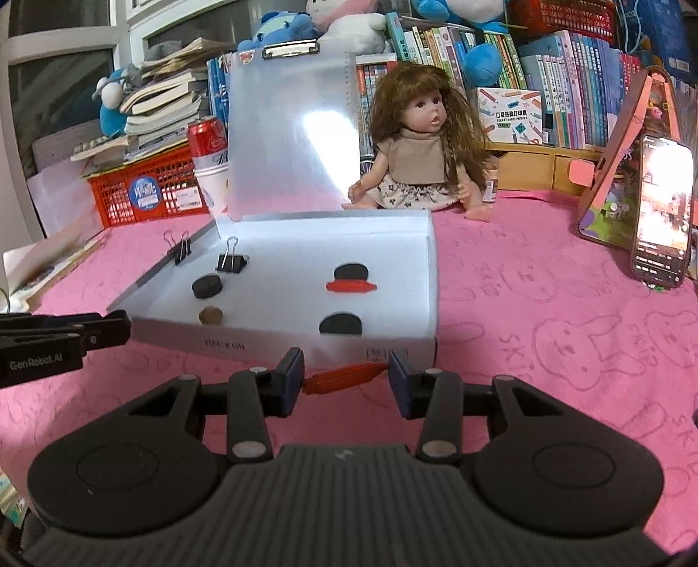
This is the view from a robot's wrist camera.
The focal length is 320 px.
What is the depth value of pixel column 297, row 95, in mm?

Around 491 mm.

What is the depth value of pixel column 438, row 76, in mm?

Around 378 mm.

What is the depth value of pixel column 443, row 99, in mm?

Around 403 mm.

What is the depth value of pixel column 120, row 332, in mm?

Around 185 mm.

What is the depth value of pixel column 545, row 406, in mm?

Around 67 mm.

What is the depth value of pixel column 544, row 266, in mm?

Around 310 mm.

